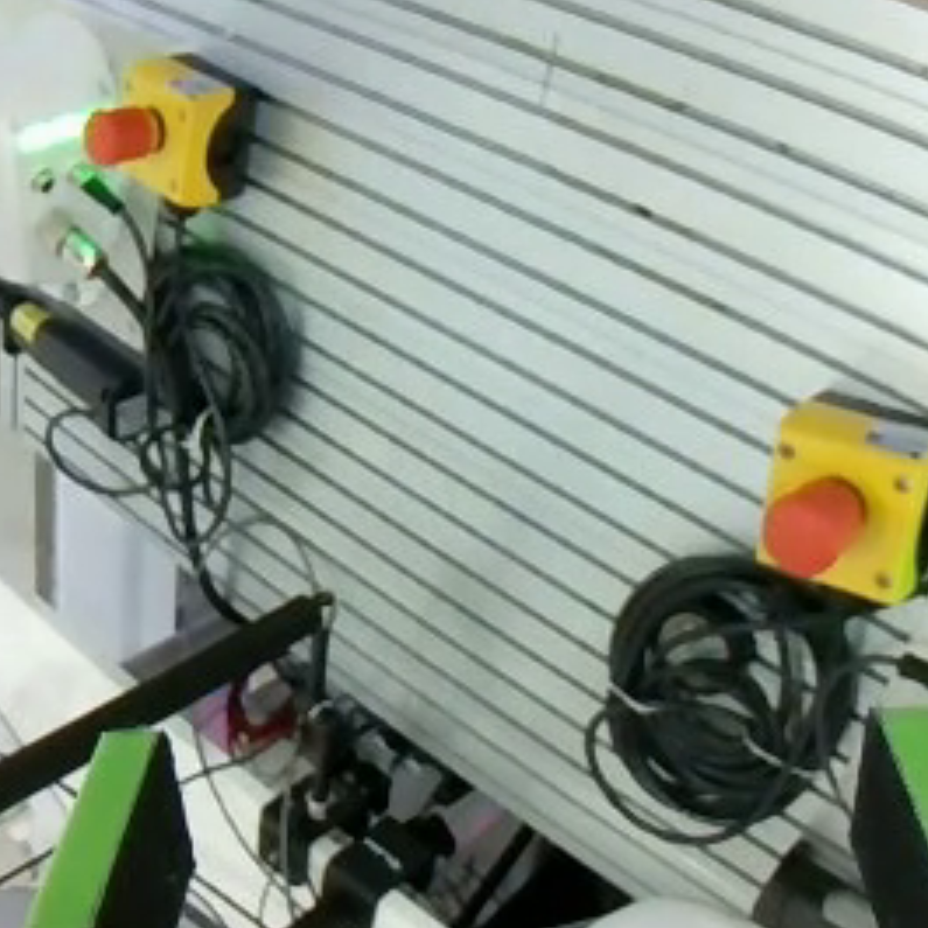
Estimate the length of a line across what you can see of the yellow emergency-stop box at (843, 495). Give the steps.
Actual size ≈ 7.6 cm
Endpoints: (771, 477), (927, 516)
Apparent size = √((927 - 771)² + (516 - 477)²) = 161 px
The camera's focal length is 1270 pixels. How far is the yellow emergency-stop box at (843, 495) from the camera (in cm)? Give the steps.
Distance = focal length · actual size / apparent size = 1270 · 7.6 / 161 = 60.0 cm
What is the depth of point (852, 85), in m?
0.571
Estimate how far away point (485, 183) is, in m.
0.718
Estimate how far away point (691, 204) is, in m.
0.643
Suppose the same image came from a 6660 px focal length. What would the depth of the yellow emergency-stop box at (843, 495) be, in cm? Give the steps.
Distance = focal length · actual size / apparent size = 6660 · 7.6 / 161 = 314.4 cm
